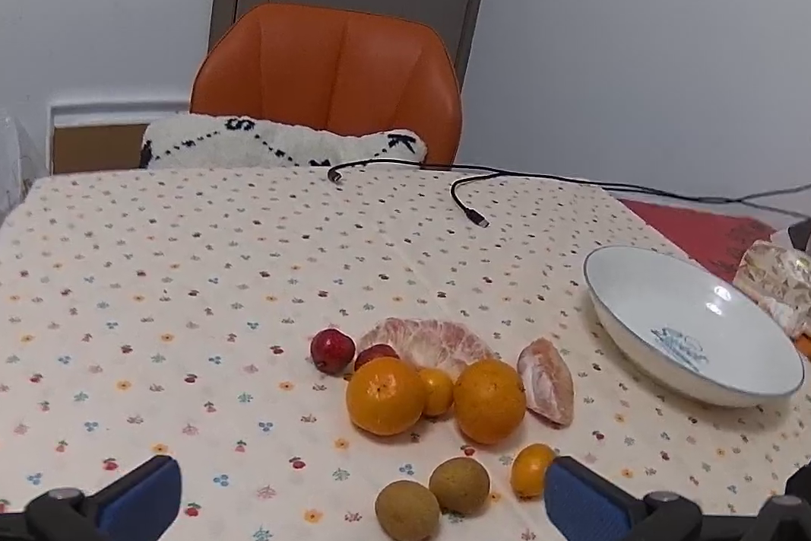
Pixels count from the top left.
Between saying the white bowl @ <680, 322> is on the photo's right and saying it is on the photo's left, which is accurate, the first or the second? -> The first
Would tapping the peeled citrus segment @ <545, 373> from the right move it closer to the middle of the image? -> Yes
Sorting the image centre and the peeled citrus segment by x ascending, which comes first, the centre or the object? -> The centre
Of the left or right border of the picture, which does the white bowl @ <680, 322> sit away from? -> Left
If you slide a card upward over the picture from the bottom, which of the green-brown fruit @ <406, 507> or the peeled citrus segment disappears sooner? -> The green-brown fruit
